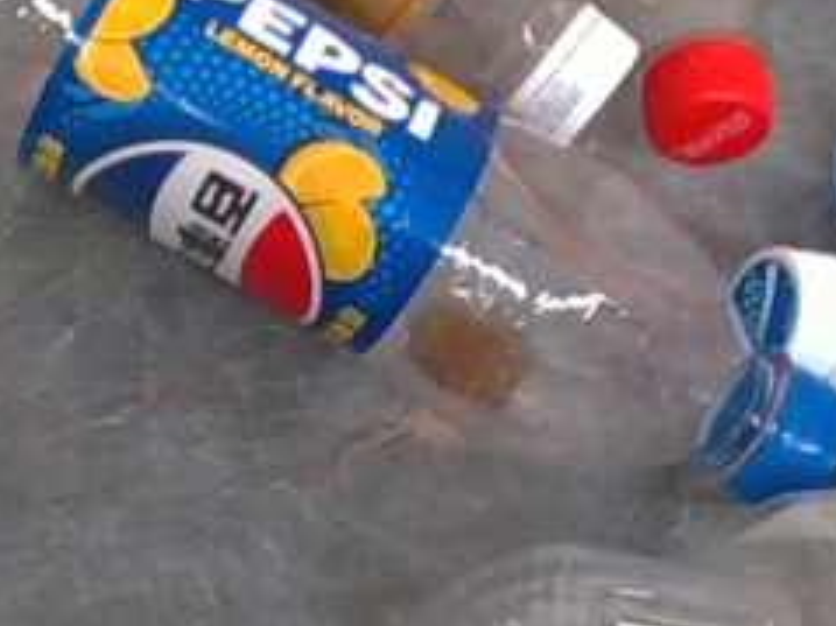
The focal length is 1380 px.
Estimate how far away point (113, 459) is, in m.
0.265
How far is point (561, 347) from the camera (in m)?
0.258
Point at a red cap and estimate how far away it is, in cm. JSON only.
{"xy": [708, 89], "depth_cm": 31.5}
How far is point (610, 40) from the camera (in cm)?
30.2
